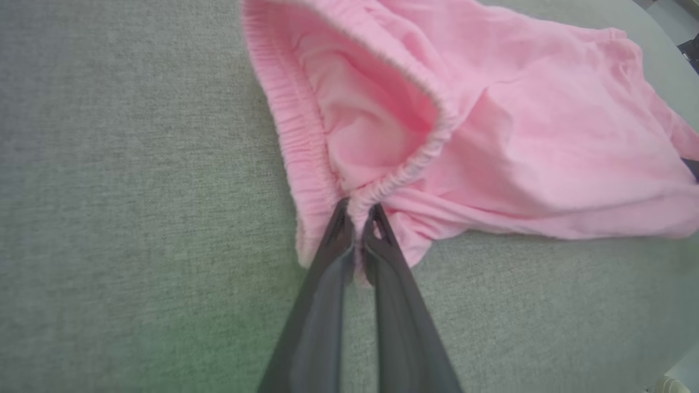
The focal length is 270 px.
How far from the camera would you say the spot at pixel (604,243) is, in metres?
0.169 m.
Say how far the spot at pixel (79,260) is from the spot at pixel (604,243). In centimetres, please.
27.5 cm.
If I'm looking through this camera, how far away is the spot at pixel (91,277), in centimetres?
8.7 cm.
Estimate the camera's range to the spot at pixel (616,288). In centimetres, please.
15.7 cm.
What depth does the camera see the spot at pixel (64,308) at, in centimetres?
8.2 cm.
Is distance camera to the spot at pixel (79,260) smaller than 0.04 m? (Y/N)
N.
